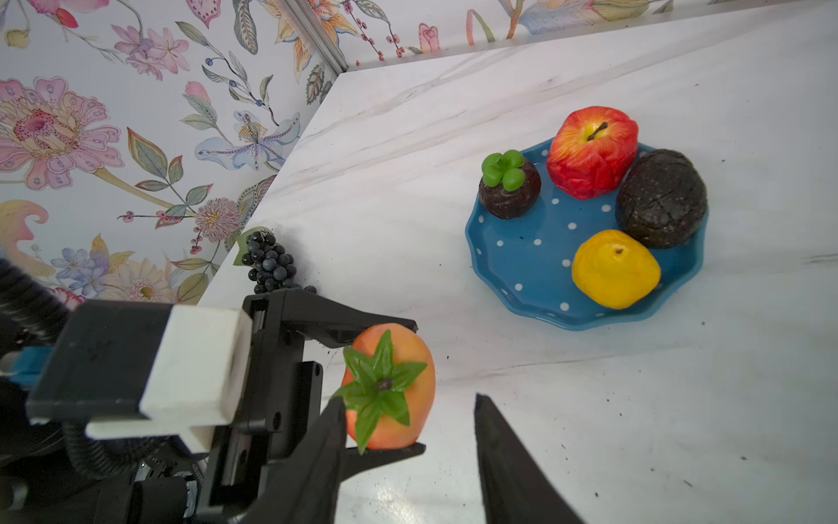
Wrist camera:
If this photo were rotated 90 degrees counterclockwise, would the dark avocado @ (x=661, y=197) end up above or below the green-topped dark fruit @ (x=510, y=182)? above
Suppose the green-topped dark fruit @ (x=510, y=182) slid a tiny bit right within the picture. Would its on-screen distance from the dark avocado grow? no
Is the pixel column number of the yellow lemon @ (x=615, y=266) higher than that of the image's centre column? yes
Moving sideways at a steady speed, the yellow lemon would exit the picture slowest by heading which way, left or right? left
Is the gripper's horizontal pixel coordinate smaller or larger than the red apple's, when x is measured from the right edge of the camera image? larger
Would a gripper nudging the red apple straight to the image's closest side edge push it left or right? right
